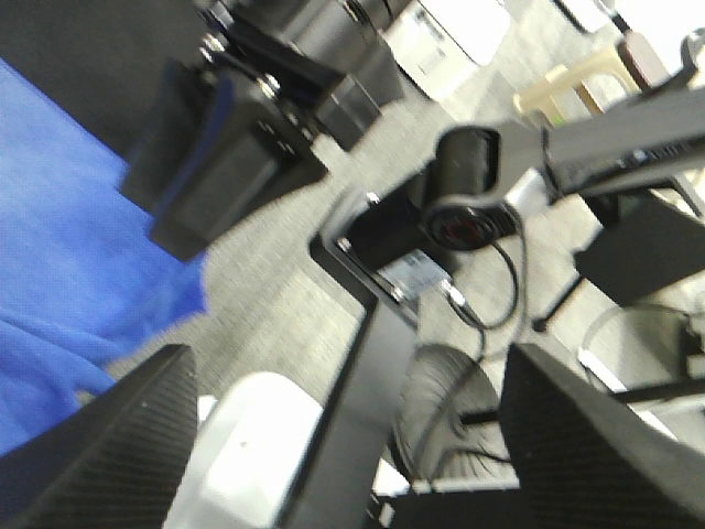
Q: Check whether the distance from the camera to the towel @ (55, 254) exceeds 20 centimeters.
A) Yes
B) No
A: A) Yes
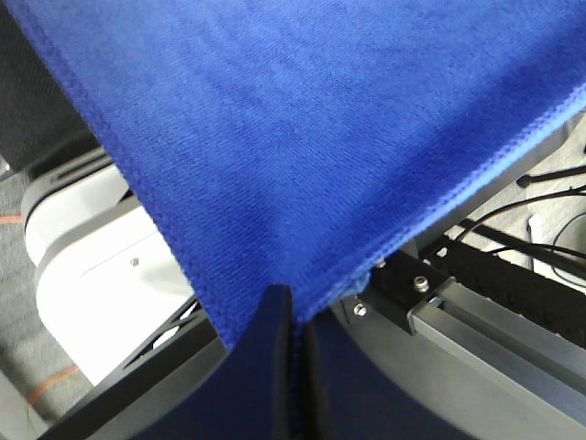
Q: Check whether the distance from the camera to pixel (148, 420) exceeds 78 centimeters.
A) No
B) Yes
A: A) No
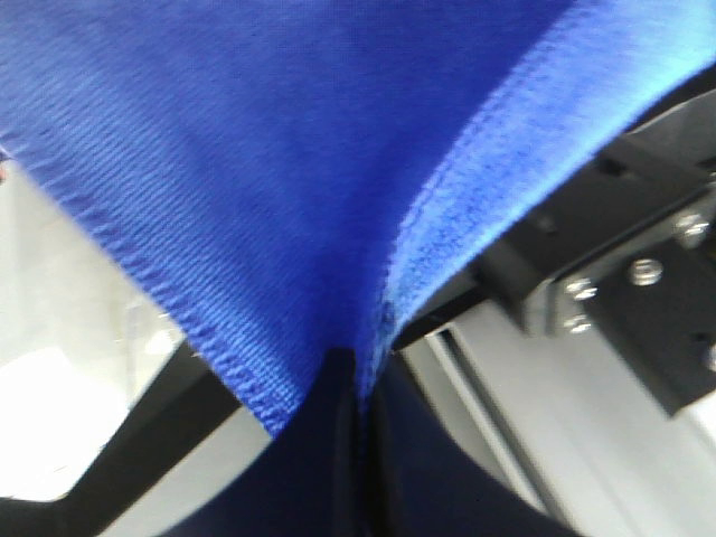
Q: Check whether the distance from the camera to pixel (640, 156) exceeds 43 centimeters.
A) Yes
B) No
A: B) No
